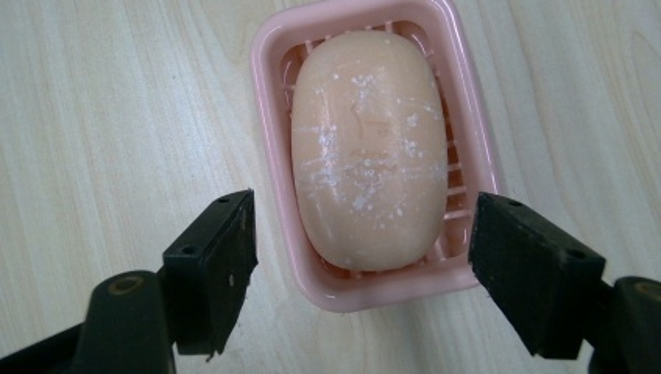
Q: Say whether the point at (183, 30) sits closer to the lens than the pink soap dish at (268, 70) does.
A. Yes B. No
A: B.
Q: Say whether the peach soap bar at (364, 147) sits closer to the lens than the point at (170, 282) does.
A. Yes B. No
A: B.
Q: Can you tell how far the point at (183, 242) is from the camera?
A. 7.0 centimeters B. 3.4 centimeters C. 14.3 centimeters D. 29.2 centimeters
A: A.
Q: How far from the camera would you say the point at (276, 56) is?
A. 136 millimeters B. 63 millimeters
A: A.
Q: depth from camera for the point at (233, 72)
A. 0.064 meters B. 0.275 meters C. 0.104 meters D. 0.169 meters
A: D.
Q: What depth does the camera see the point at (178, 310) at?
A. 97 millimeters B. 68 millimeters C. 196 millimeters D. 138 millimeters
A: B.
